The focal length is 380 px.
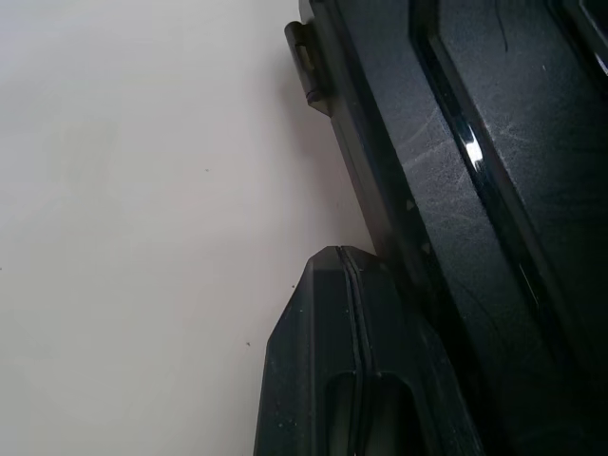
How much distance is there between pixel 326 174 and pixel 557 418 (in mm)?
77

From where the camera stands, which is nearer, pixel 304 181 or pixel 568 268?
pixel 568 268

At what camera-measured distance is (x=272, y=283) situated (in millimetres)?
101

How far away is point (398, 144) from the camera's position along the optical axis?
78mm

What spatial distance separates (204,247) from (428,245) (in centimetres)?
6.2

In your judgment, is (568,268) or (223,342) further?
(223,342)

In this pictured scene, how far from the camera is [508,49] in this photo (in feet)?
0.26

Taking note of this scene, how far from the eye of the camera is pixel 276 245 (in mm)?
104

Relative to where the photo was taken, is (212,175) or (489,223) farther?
(212,175)

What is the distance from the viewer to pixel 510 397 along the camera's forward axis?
6.4 centimetres

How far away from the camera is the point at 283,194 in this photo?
4.28 inches

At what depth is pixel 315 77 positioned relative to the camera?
10.0 centimetres

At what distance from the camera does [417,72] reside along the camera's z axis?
8.1 centimetres

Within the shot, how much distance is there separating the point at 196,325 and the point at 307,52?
0.261 ft

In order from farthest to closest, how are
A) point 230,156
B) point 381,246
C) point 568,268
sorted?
point 230,156 → point 381,246 → point 568,268

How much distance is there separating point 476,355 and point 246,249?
6.3cm

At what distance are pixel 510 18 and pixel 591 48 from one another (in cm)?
1.8

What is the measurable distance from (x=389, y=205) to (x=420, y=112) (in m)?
0.02

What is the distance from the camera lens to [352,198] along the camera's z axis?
10.7 cm

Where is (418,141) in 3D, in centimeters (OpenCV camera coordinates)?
(2.4, -1.8, 7.7)

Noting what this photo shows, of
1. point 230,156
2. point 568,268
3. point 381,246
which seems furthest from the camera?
point 230,156

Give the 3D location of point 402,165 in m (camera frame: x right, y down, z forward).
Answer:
(0.020, -0.013, 0.076)

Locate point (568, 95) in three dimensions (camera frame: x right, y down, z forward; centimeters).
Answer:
(5.5, -2.8, 7.7)
